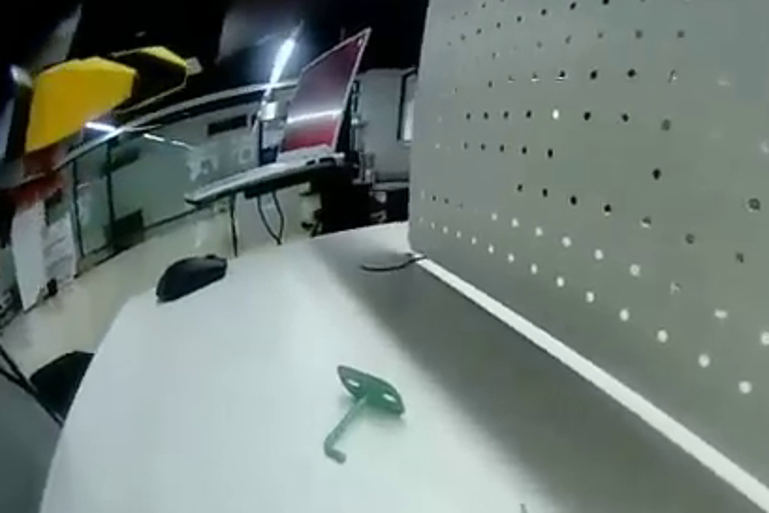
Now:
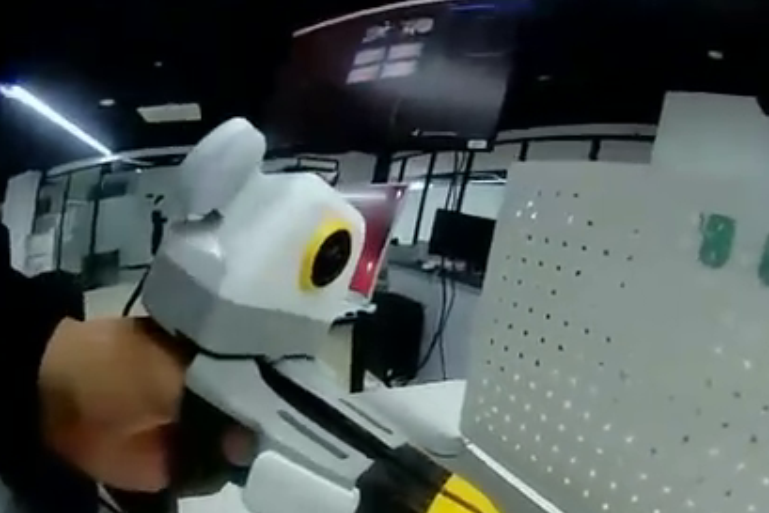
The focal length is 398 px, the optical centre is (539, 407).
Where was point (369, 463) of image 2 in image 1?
moved
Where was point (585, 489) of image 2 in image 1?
[535, 264]
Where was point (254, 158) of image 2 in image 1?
moved
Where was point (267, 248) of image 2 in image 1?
out of view
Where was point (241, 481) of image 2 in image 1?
moved
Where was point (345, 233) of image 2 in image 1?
moved
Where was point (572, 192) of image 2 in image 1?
out of view
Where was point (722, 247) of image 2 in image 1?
out of view
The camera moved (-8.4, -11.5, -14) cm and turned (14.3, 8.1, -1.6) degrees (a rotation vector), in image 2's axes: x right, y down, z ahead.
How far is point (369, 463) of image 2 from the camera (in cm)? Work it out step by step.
Match in image 1: it moved, so can't triangulate
Depth by eye ≈ 11.0 cm
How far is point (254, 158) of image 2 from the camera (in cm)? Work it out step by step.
Match in image 1: it moved, so can't triangulate
Depth by eye ≈ 8.5 cm
